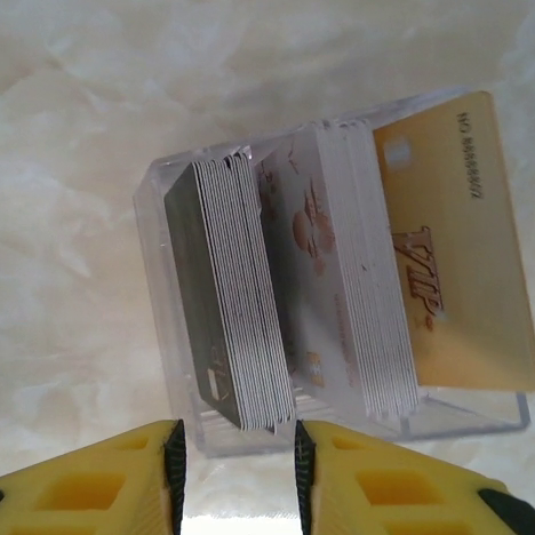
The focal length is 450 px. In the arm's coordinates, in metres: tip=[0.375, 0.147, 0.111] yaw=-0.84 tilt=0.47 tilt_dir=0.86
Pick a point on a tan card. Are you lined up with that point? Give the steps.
Tan card: pixel (441, 164)
Where the gripper would land: (249, 391)
Error right in the image ≈ 0.057 m
Error up in the image ≈ 0.068 m
Image right, in the arm's axes = (cos(yaw), sin(yaw)) = (cos(-0.84), sin(-0.84)) = (0.667, -0.745)
Image up, in the arm's axes = (-sin(yaw), cos(yaw)) = (0.745, 0.667)
Move = error right × image right + error up × image up = 0.057 × (0.667, -0.745) + 0.068 × (0.745, 0.667) = (0.089, 0.003) m
Goal = tip + move = (0.375, 0.147) + (0.089, 0.003) = (0.464, 0.150) m
Distance to move = √(0.089² + 0.003²) = 0.089 m
Lined up (within 0.02 m)? 0.089 ≥ 0.02, so no
